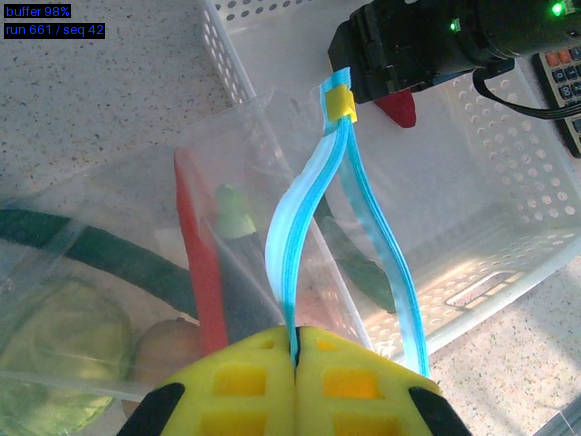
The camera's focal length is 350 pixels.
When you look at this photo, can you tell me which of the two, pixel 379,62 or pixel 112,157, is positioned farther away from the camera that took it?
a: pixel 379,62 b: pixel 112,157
b

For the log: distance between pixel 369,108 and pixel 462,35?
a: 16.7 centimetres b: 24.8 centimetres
a

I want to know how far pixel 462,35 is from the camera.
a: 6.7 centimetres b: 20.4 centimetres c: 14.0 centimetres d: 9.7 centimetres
b

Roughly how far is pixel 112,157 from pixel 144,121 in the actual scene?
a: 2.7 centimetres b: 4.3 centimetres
b

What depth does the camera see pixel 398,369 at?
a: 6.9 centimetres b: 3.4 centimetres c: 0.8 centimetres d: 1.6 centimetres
a

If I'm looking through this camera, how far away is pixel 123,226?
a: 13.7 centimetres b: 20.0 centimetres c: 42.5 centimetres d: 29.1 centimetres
d

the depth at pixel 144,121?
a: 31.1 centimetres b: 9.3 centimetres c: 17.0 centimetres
a

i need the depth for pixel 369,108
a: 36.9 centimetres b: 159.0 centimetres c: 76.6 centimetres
a

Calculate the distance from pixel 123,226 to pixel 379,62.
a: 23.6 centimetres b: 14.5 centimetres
a

